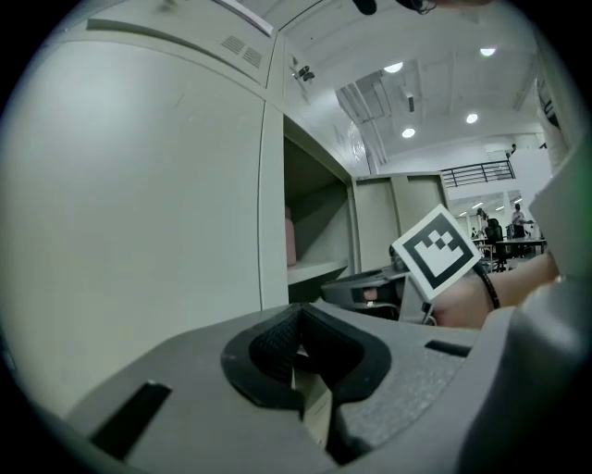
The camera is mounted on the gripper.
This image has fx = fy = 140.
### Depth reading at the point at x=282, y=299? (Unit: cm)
12.0 centimeters.

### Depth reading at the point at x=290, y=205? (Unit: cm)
53.3 centimeters.

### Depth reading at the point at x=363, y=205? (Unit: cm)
33.4 centimeters.

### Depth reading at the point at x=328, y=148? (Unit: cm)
24.2 centimeters.

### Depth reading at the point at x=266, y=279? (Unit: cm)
11.1 centimeters.

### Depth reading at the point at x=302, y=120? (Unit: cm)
18.1 centimeters.

